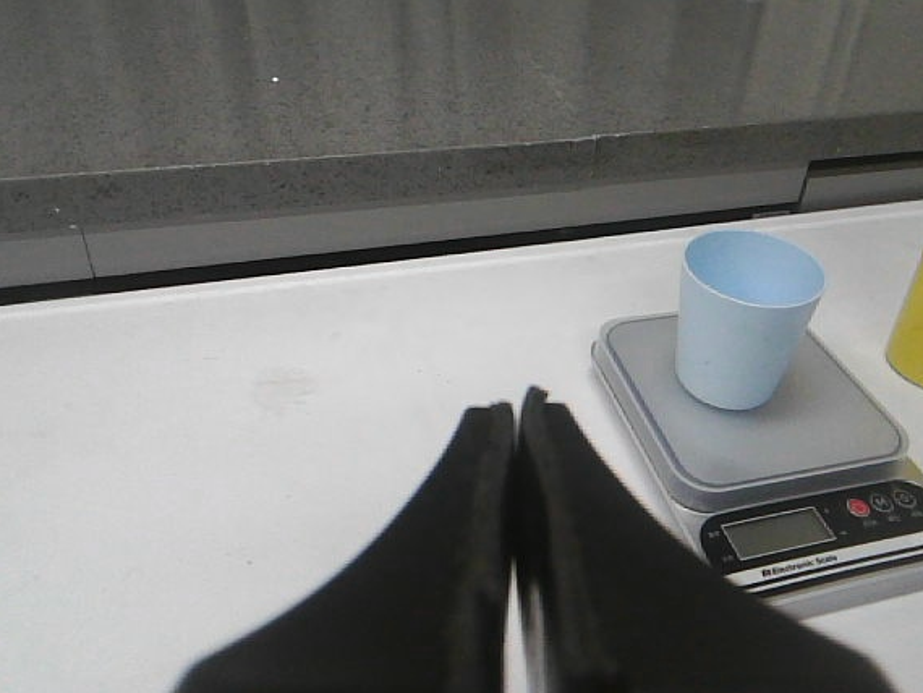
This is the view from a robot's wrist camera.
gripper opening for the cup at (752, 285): 0.06 m
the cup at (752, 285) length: 0.10 m
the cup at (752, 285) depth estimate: 0.46 m
